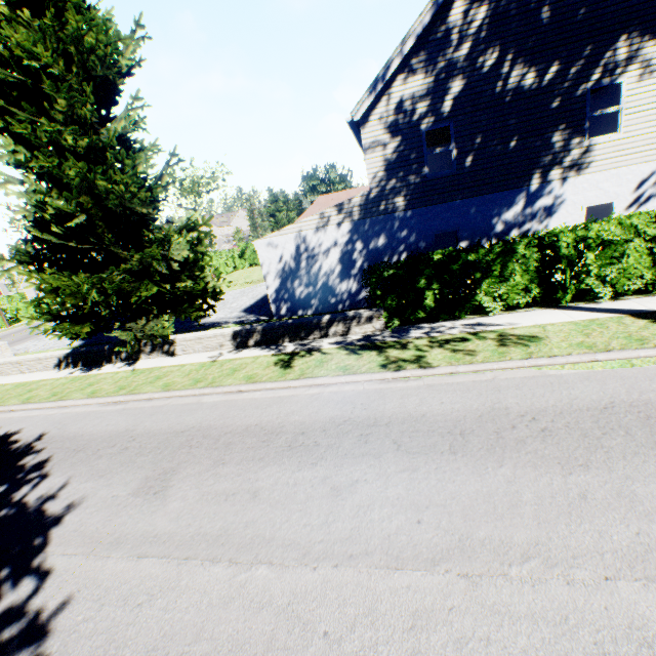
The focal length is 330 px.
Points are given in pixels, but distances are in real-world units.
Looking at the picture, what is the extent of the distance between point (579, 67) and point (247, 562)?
1527cm

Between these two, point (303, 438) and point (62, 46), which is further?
point (62, 46)

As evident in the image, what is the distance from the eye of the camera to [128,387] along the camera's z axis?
1002 centimetres

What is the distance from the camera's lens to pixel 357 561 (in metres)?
3.77

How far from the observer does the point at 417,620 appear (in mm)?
3123

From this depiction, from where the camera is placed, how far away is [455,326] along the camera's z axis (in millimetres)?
9656

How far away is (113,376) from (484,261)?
12611 mm

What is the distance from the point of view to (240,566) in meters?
3.98

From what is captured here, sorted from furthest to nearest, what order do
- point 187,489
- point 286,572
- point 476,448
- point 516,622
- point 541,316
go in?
point 541,316
point 187,489
point 476,448
point 286,572
point 516,622

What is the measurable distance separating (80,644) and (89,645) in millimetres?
122

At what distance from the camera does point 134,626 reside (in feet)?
11.7

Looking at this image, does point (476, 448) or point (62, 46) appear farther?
point (62, 46)

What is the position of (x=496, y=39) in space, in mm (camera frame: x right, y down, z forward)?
(5269, -9017, 10250)

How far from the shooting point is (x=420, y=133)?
37.6 ft

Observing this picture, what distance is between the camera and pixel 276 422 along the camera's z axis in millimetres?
6832

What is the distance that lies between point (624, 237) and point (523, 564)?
30.3ft

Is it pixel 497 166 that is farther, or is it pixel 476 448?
pixel 497 166

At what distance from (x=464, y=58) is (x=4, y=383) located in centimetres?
2056

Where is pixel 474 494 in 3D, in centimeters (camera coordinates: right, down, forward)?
(192, 218, 430)

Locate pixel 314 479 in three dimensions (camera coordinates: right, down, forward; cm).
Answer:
(-22, 235, 511)

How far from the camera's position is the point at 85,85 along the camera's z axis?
9344 mm

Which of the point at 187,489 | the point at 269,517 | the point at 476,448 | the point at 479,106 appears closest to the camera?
the point at 269,517

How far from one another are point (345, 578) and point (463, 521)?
155 cm
